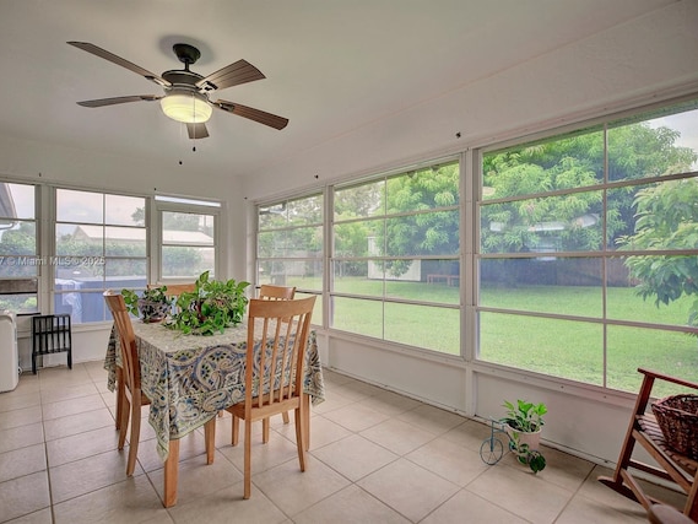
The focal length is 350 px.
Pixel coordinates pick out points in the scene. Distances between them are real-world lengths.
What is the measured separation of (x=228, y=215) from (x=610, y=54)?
5014 millimetres

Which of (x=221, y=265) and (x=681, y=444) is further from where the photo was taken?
(x=221, y=265)

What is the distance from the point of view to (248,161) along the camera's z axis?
4866 mm

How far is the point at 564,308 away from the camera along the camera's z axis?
8.11 feet

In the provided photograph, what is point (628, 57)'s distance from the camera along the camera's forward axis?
211cm

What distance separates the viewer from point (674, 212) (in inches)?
82.0

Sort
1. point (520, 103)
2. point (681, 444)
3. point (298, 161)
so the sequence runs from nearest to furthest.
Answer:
1. point (681, 444)
2. point (520, 103)
3. point (298, 161)

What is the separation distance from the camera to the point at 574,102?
90.9 inches

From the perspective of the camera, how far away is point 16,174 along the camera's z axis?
3.89 metres

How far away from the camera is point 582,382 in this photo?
233 cm

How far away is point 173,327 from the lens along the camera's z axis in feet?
7.35

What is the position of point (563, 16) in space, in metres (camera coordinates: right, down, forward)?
(1.26, -1.44, 2.06)

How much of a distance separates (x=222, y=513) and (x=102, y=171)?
4.45 metres

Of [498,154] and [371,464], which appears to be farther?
[498,154]

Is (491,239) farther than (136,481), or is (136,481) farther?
(491,239)

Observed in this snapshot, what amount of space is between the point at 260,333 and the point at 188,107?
157 cm

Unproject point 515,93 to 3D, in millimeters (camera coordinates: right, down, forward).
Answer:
(1223, -1234, 2566)

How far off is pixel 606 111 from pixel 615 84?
0.50 ft

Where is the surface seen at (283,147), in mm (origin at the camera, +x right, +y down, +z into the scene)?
(-828, -1444, 4353)

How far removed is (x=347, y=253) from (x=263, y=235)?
2.01m

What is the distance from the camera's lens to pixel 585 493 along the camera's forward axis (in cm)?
194

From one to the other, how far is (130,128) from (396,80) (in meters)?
2.82

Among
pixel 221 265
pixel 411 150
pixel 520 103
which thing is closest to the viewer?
pixel 520 103
